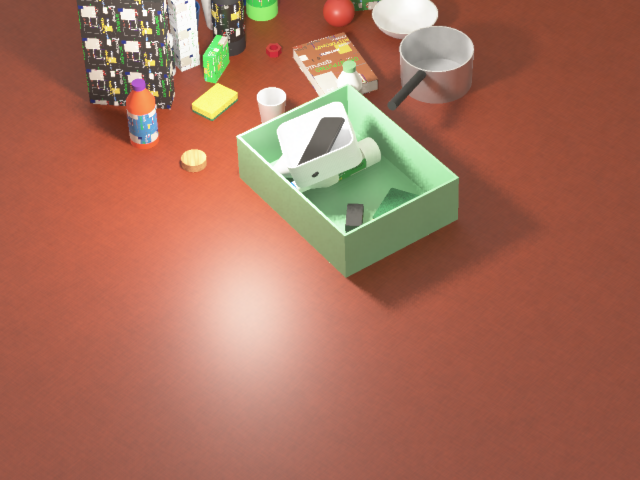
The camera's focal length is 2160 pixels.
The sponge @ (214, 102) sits 16 feet from the camera.
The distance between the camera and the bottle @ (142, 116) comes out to 16 feet.
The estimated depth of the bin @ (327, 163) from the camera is 15 feet.
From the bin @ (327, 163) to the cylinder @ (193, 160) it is 1 foot.
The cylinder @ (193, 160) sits 16 feet from the camera.
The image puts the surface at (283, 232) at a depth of 15 feet.
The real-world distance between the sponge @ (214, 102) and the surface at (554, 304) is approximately 3 feet.
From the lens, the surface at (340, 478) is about 14 feet away.
